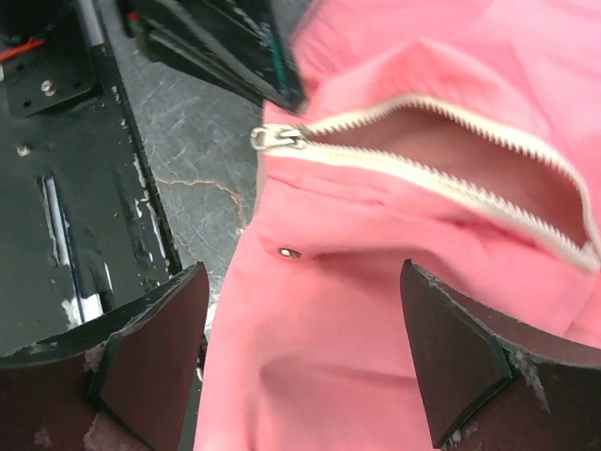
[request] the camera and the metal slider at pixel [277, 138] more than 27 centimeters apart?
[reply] no
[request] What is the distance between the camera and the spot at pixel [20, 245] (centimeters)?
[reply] 27.6 centimeters
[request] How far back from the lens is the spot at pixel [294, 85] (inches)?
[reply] 7.5 inches
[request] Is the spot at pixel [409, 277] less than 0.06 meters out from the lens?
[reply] no
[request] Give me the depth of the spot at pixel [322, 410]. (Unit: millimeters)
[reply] 183 millimeters
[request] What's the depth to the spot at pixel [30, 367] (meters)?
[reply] 0.056 meters
